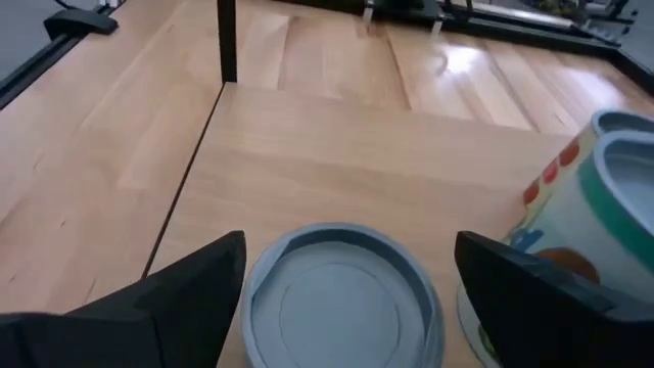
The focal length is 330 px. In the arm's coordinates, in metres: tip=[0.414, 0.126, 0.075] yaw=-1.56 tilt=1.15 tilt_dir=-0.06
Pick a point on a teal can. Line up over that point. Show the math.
Teal can: pixel (337, 286)
Going straight down, the gripper lands at: (349, 264)
Error right in the picture ≈ -0.005 m
Error up in the picture ≈ -0.009 m
Picture right, in the arm's axes = (cos(yaw), sin(yaw)) = (cos(-1.56), sin(-1.56)) = (0.011, -1.000)
Picture up, in the arm's axes = (-sin(yaw), cos(yaw)) = (1.000, 0.011)
Move = error right · picture right + error up · picture up = -0.005 · (0.011, -1.000) + (-0.009) · (1.000, 0.011) = (-0.009, 0.005) m
Goal = tip + move = (0.414, 0.126) + (-0.009, 0.005) = (0.405, 0.131) m
Length of the move = √((-0.009)² + 0.005²) = 0.010 m
Already lined up (within 0.02 m)? 0.010 < 0.02, so yes
